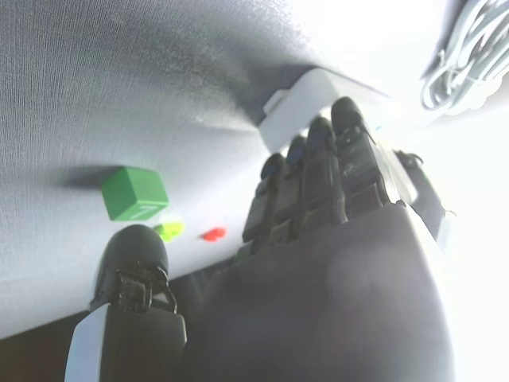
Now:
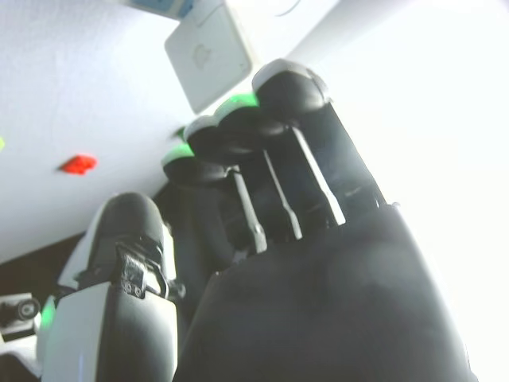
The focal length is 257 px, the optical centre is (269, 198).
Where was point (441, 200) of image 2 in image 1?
out of view
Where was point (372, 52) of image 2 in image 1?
[485, 133]
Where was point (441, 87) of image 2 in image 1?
out of view
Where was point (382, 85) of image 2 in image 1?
[494, 165]
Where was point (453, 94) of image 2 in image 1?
out of view
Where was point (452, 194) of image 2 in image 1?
out of view
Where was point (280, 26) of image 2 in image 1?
[403, 124]
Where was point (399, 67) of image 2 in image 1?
out of view
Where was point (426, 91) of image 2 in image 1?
out of view
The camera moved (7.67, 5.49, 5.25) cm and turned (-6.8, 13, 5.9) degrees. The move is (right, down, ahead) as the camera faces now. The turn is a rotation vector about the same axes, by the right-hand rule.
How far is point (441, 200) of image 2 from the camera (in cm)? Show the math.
In image 1: out of view, so can't triangulate
Estimated depth ≈ 50.6 cm
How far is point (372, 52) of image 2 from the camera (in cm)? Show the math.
In image 1: (485, 133)
Lens distortion: small
Corrected for the turn = (485, 133) rotated by (6.8, -13, -5.9) degrees = (398, 94)
Shift in y = 94 - 52 = 42 px
Pixels from centre = 94 - 198 = -104 px
Depth = (focal length × move down - pixels from centre × move ahead) / shift = (257 × 5.49 - (-104) × 5.25) / 42 = (1410.93 - (-546)) / 42 = 1956.93 / 42 = 46.6 cm
